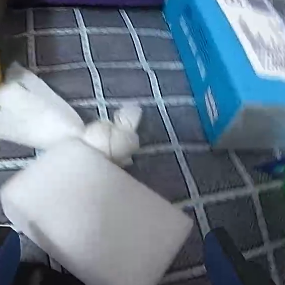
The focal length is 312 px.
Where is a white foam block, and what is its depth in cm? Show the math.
Pixel: (97, 220)
Edge pixels: (24, 169), (165, 271)
Size in the image = sqrt((165 - 24)**2 + (271 - 169)**2) = 174 px
Real size ~ 7.8 cm
Depth = focal length * real size / size in the image = 312 * 7.8 / 174 = 14.0 cm
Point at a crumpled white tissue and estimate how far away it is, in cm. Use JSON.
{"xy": [61, 119], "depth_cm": 17.0}
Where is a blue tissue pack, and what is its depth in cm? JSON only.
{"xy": [243, 58], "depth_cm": 17.3}
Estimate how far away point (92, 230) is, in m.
0.129
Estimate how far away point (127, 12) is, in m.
0.268
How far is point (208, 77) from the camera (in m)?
0.195
